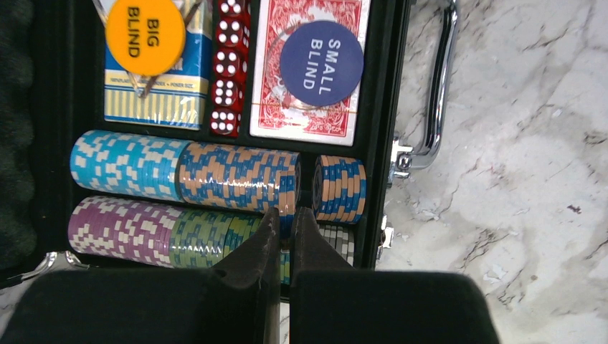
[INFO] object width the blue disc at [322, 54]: 1.9 in
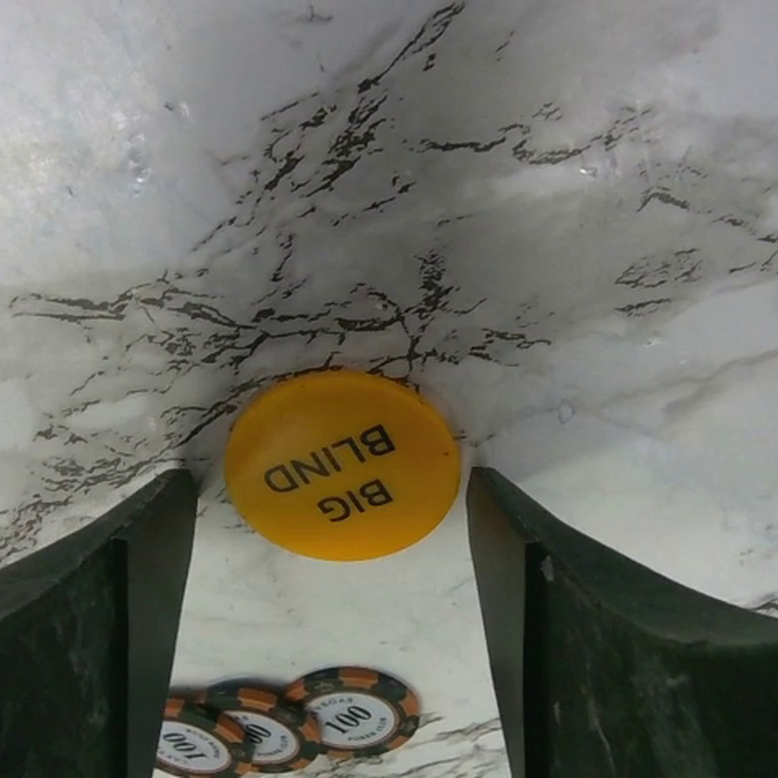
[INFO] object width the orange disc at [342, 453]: 1.9 in
